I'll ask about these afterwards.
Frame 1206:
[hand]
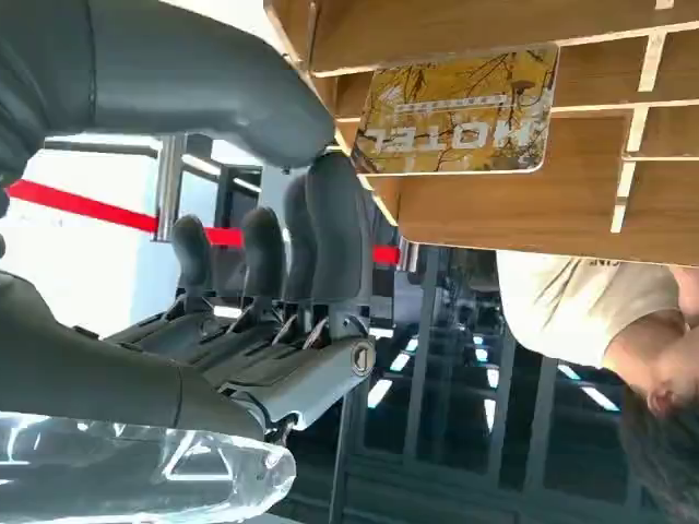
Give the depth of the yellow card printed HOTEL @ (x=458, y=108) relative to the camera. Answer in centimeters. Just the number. 13.4
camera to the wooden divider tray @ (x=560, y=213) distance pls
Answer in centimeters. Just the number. 21.0
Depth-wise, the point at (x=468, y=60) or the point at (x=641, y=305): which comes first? point at (x=468, y=60)
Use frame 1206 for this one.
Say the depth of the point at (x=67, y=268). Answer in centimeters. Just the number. 303.0
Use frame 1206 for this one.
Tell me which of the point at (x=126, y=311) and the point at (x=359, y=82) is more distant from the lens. point at (x=126, y=311)
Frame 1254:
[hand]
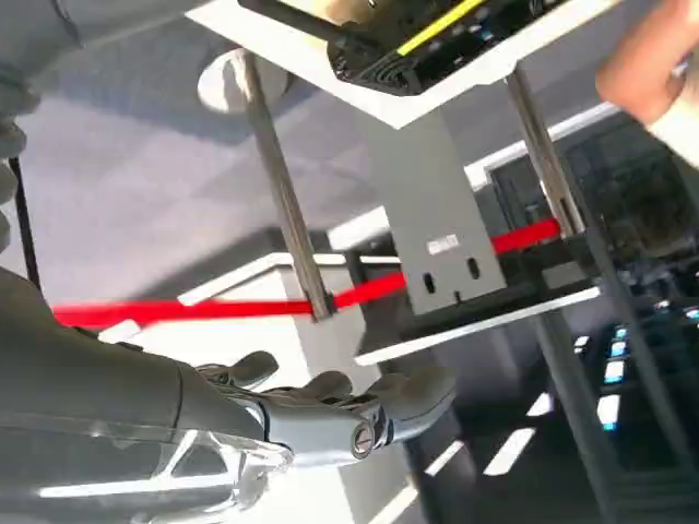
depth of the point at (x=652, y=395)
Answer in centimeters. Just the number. 306.6
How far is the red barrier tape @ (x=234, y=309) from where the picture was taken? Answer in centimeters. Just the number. 116.8
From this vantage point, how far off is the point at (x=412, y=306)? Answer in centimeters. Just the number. 106.0
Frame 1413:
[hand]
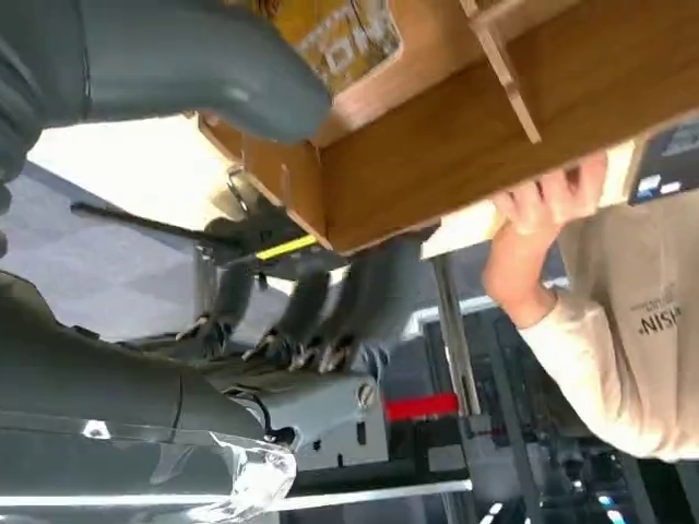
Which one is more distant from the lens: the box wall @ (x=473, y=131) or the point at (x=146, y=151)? point at (x=146, y=151)
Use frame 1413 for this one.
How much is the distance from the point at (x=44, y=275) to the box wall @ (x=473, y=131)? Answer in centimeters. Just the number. 246.4
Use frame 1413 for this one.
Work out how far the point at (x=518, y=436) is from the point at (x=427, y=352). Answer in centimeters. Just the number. 82.8
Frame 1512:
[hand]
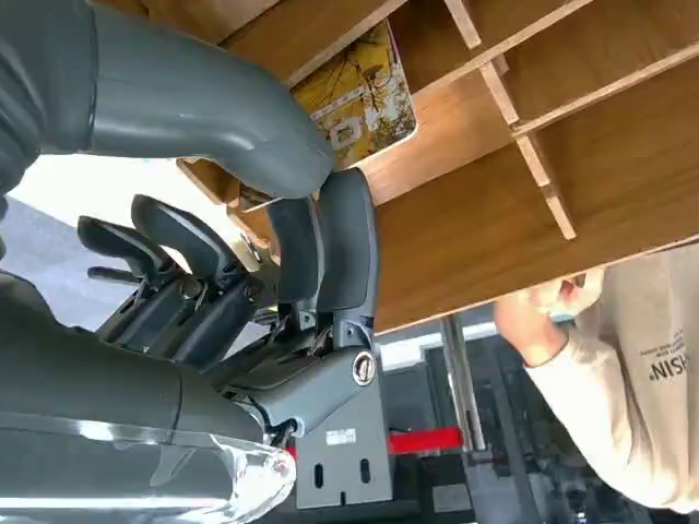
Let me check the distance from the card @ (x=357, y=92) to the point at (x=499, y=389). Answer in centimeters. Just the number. 365.5
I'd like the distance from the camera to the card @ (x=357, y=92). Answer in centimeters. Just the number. 13.3
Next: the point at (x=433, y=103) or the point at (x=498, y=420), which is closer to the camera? point at (x=433, y=103)
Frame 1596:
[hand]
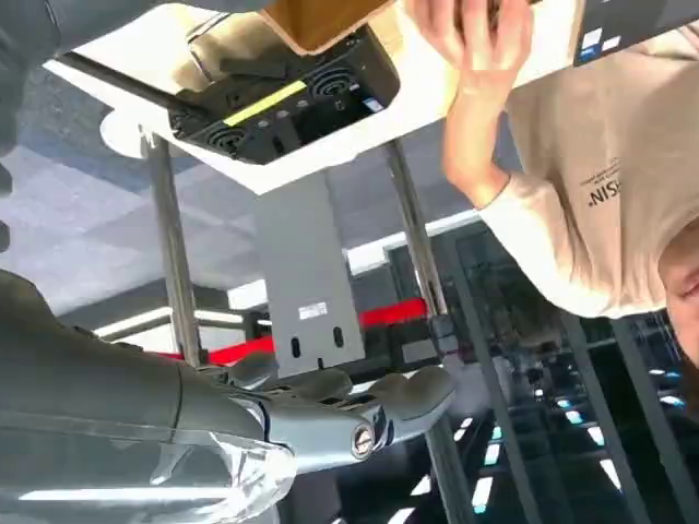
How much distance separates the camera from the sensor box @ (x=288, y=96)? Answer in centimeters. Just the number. 38.3
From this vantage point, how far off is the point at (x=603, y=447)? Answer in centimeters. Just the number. 316.3
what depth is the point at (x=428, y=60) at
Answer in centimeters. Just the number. 48.8
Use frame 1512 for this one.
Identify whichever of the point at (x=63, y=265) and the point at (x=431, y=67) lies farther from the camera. point at (x=63, y=265)
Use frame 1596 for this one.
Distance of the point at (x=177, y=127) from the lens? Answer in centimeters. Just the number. 39.5
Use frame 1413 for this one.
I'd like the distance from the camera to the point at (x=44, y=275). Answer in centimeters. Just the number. 214.6
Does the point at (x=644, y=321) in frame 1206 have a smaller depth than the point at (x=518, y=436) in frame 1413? yes
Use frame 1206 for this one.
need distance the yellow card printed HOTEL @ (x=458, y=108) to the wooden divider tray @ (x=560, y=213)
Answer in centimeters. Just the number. 10.1
